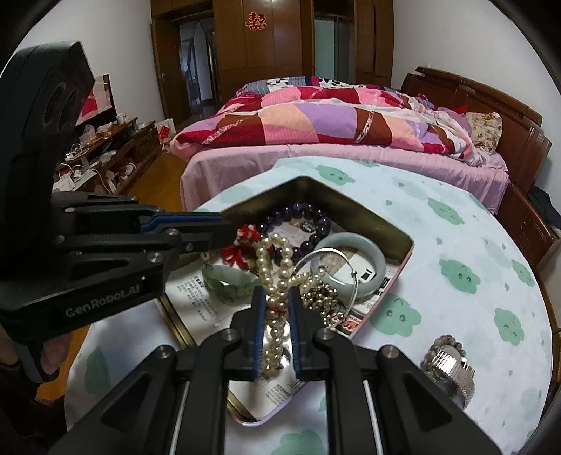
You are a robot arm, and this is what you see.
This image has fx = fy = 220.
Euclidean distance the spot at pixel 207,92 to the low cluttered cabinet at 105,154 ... 351.6 centimeters
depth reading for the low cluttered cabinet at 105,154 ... 118.6 centimeters
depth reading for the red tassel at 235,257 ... 19.0 centimeters
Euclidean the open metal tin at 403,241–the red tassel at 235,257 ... 15.6 centimeters
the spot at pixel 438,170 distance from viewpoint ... 74.9 centimeters
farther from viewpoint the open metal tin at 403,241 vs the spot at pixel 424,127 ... the spot at pixel 424,127
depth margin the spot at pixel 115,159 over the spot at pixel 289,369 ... 113.3 centimeters
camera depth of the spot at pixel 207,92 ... 366.3 centimeters
